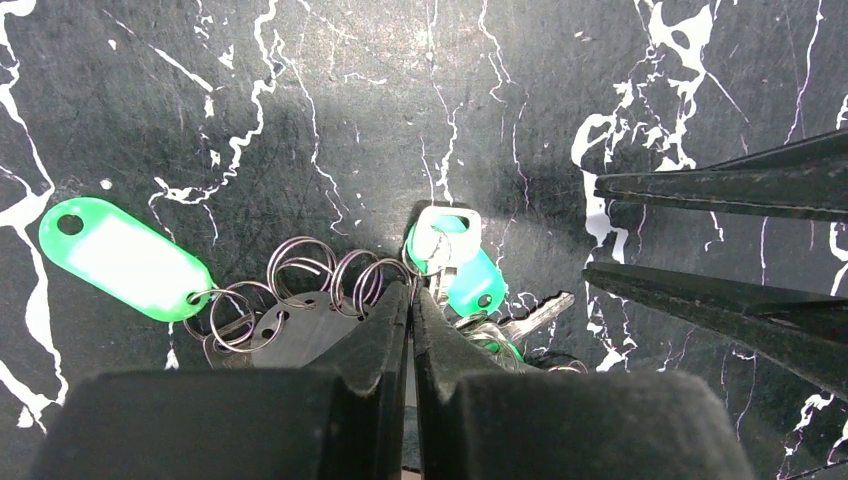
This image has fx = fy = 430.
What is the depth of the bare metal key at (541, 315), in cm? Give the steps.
True size ~ 3.2 cm
Edge pixels: (505, 335), (573, 299)
Size in the image = sqrt((573 - 505)**2 + (335 - 299)**2) = 77 px
Depth = focal length * true size / size in the image = 430 * 3.2 / 77 = 17.9 cm
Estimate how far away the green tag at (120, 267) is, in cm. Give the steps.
True size ~ 2.3 cm
Edge pixels: (107, 292), (144, 225)
Size in the image = sqrt((144 - 107)**2 + (292 - 225)**2) = 77 px
Depth = focal length * true size / size in the image = 430 * 2.3 / 77 = 12.8 cm
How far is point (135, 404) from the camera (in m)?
0.032
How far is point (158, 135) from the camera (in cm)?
12.6
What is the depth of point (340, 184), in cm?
14.3
